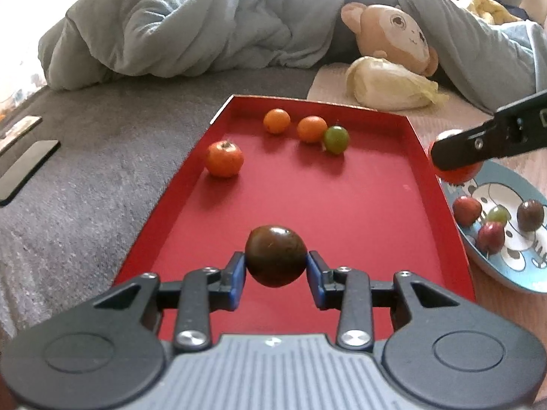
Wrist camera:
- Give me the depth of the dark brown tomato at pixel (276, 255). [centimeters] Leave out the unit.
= 13.6
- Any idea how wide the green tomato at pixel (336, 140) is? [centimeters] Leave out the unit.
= 3.0
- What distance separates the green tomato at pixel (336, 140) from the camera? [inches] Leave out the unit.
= 11.8
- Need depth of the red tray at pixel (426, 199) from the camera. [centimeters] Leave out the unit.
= 25.1
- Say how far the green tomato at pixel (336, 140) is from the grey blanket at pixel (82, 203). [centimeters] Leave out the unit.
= 28.6
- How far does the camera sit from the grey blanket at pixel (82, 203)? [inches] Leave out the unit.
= 9.7
